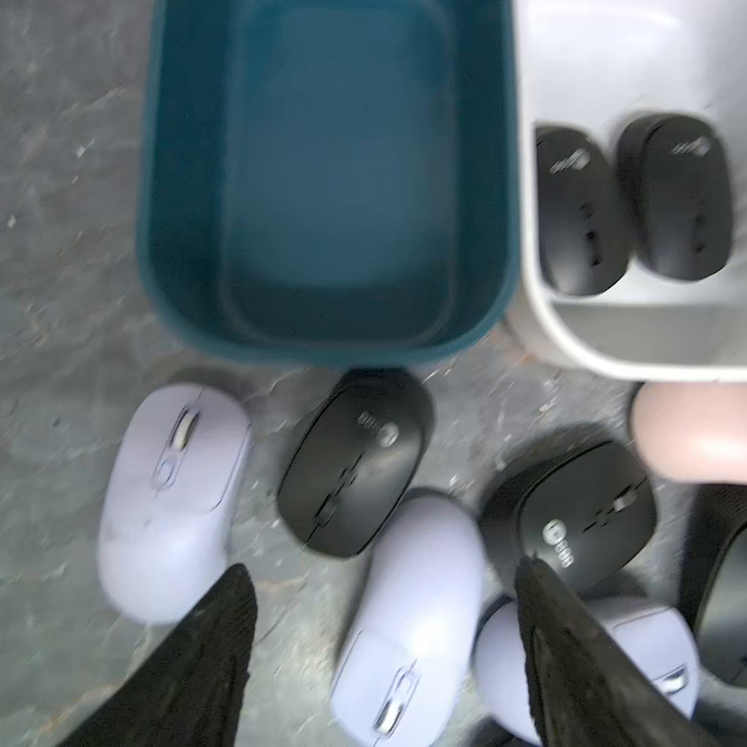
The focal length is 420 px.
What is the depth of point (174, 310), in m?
0.173
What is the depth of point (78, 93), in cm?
25.0
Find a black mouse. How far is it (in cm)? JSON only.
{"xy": [352, 463], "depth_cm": 20.4}
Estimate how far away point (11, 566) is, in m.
0.214
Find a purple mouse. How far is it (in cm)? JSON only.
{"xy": [406, 647], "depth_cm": 19.2}
